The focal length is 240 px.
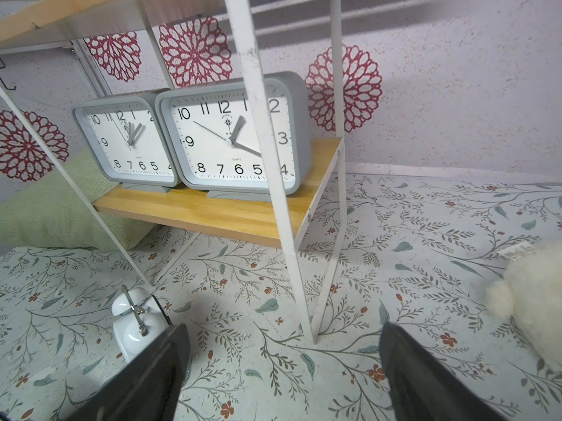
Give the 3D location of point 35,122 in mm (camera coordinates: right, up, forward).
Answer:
(-660, 222, 637)

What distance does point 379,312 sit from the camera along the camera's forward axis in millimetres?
302

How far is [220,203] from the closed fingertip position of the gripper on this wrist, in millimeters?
184

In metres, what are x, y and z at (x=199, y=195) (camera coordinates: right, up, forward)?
(-0.096, 0.017, 0.279)

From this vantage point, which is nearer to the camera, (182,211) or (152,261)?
(182,211)

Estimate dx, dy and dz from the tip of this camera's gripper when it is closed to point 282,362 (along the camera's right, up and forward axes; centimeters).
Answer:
(0.0, -11.8, 18.4)

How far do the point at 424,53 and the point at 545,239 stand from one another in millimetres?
344

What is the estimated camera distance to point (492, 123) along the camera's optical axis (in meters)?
0.444

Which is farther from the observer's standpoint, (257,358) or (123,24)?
(257,358)

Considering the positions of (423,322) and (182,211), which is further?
(423,322)

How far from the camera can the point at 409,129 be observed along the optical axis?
1.660 feet

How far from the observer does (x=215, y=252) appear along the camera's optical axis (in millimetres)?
438

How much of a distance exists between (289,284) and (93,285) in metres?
0.360

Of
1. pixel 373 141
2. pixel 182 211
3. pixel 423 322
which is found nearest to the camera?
pixel 182 211

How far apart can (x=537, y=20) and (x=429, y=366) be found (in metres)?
0.551

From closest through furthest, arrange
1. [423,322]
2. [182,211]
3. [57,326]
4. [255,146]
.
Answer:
[255,146], [182,211], [423,322], [57,326]

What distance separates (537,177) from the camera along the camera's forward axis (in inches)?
17.99

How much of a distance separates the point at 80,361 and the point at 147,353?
365mm

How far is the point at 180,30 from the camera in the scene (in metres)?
0.570

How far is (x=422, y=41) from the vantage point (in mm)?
418

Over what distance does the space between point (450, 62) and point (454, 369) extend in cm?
45.9

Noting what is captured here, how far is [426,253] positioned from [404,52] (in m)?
0.349

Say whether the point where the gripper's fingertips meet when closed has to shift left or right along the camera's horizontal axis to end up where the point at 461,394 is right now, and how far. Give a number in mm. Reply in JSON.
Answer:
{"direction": "right", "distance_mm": 45}

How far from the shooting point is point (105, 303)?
15.52 inches

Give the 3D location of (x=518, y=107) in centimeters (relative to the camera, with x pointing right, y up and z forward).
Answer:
(43.2, 17.4, 41.7)

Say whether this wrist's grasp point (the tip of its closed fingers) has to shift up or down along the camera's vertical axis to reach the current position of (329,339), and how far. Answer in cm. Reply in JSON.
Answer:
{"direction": "down", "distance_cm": 9.8}

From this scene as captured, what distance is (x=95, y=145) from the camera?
31.6 centimetres
